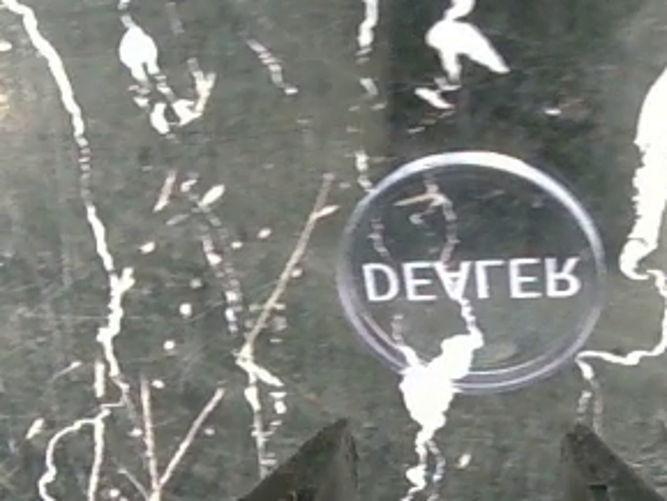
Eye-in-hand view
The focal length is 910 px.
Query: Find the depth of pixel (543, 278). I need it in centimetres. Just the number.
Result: 17.1
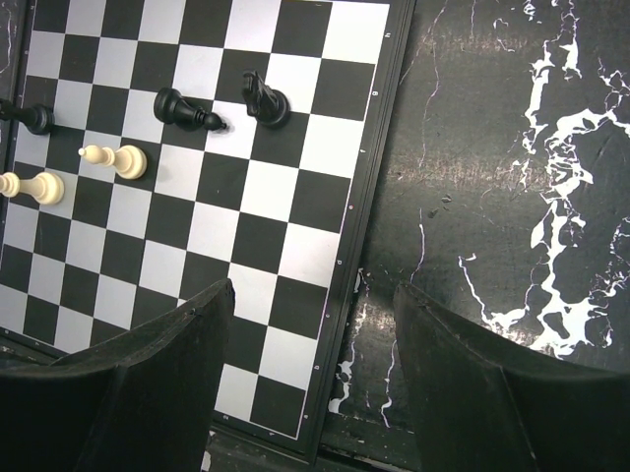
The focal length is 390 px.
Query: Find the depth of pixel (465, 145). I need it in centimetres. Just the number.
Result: 24.1
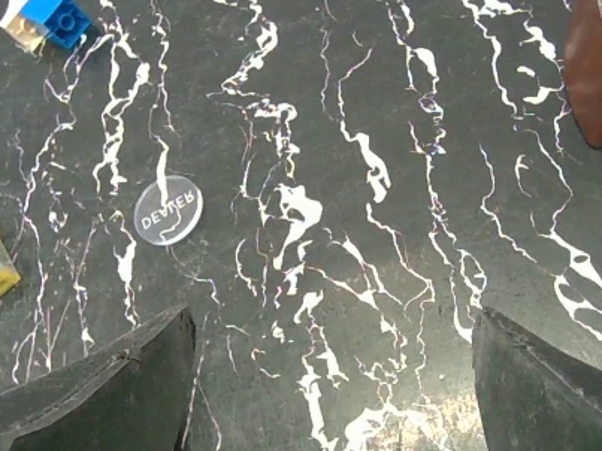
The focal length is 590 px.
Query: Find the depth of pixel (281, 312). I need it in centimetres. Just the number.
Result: 34.8
